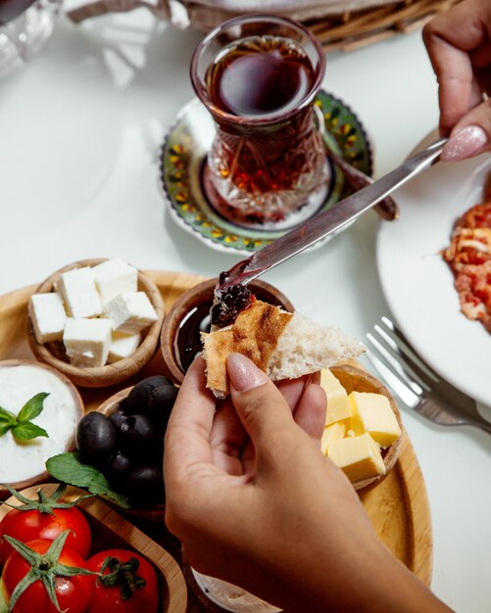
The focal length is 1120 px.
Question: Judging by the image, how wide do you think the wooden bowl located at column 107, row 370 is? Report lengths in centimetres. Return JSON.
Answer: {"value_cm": 6.6}

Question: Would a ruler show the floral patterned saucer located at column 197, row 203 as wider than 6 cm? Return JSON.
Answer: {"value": true}

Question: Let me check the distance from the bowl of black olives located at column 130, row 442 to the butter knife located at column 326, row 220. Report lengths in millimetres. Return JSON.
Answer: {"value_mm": 148}

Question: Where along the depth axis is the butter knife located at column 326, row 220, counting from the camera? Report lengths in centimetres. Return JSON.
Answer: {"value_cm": 56.4}

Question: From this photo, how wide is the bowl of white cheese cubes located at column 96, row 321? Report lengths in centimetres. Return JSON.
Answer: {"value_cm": 7.1}

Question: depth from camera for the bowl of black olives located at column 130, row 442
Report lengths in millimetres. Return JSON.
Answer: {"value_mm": 532}

